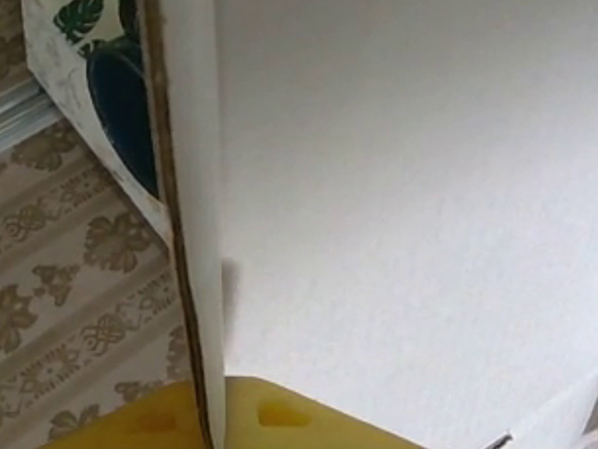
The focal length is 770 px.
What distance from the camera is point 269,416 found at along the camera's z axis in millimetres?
85

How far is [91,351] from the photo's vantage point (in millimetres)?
733

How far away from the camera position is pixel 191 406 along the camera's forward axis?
85 millimetres

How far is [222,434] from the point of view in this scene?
0.08 metres

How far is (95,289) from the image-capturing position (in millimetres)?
757

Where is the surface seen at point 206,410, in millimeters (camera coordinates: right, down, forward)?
(-10, 19, 82)

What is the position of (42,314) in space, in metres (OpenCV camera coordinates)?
(-0.250, 0.088, 0.735)

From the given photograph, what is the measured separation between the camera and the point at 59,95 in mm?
711

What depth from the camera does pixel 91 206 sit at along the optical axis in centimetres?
79.1

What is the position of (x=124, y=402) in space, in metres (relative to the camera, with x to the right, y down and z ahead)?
(-0.164, 0.165, 0.722)

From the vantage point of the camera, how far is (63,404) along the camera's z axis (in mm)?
708

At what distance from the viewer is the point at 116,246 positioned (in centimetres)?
78.1
